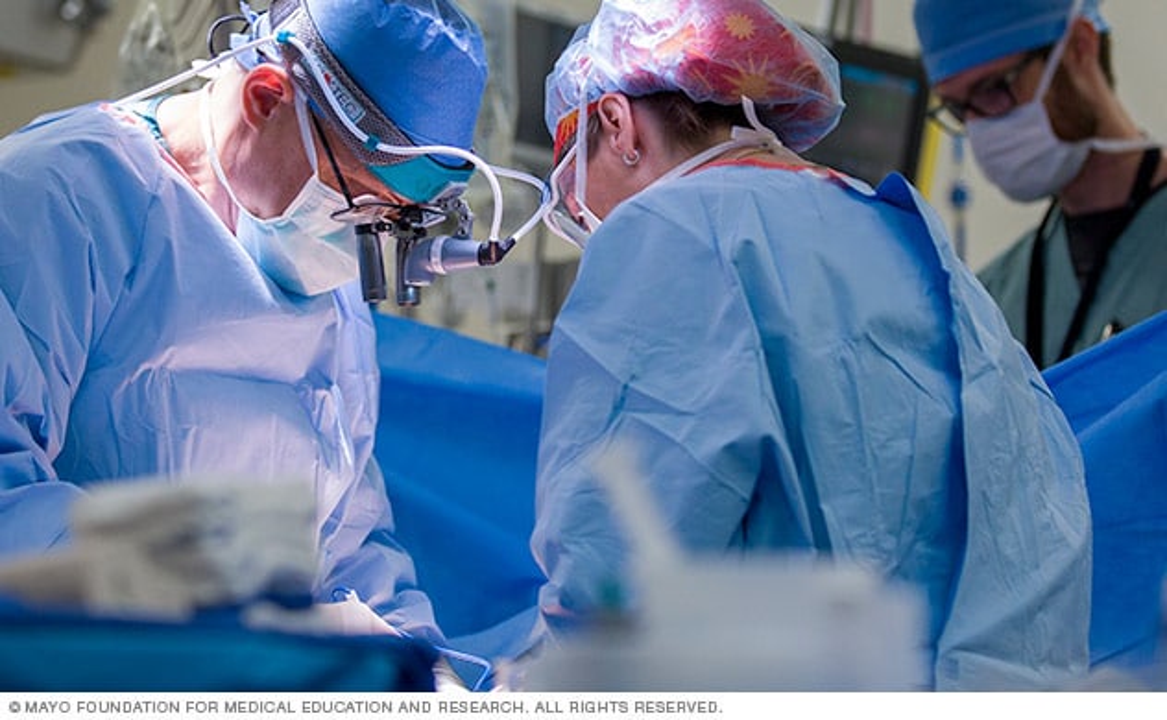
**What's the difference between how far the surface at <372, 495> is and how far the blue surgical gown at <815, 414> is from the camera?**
0.72 metres.

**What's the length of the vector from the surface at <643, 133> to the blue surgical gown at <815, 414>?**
0.45 metres.

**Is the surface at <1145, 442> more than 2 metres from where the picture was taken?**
Yes.

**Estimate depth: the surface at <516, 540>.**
2.68 metres.

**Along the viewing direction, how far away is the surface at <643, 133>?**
2.10 metres.

